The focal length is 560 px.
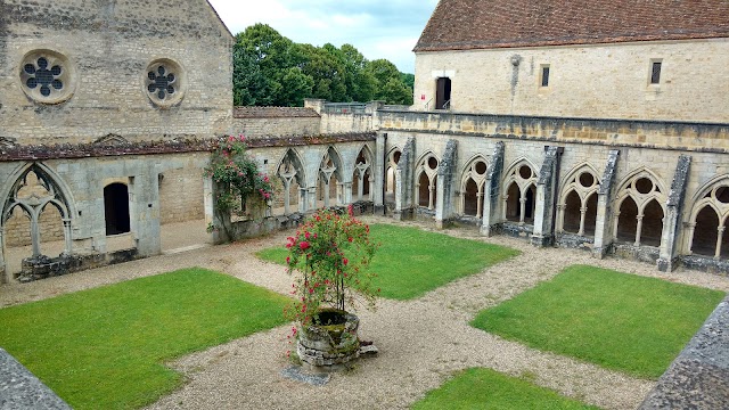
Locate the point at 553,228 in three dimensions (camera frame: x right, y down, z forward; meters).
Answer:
(6.30, 0.78, 18.77)

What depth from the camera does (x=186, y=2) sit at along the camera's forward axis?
20672mm

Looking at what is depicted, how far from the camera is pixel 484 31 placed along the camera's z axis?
2642cm

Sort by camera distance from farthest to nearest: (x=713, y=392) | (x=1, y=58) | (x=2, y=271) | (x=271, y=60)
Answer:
(x=271, y=60)
(x=1, y=58)
(x=2, y=271)
(x=713, y=392)

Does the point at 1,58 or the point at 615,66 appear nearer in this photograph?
the point at 1,58

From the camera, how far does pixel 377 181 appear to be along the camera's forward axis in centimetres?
2355

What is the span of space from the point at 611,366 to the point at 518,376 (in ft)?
5.92

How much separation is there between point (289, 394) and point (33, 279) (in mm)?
8882

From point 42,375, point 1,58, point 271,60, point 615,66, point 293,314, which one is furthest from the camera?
point 271,60

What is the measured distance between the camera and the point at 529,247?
18.3 m

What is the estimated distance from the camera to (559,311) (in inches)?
495

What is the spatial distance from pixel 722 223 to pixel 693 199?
984mm

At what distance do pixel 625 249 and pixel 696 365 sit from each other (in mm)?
14865

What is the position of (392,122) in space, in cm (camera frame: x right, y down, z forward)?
(115, -339, 2308)

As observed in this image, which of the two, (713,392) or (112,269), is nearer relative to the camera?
(713,392)

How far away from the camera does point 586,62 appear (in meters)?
23.3

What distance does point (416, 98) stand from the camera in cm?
2995

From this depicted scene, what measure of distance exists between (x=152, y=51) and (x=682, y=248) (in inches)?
733

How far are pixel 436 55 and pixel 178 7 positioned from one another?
12899 mm

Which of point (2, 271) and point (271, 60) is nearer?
point (2, 271)

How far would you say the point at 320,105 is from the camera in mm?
30688

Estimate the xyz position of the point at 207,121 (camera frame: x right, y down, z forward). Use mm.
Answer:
(-6223, -3326, 22312)

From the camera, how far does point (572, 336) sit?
11.2 metres
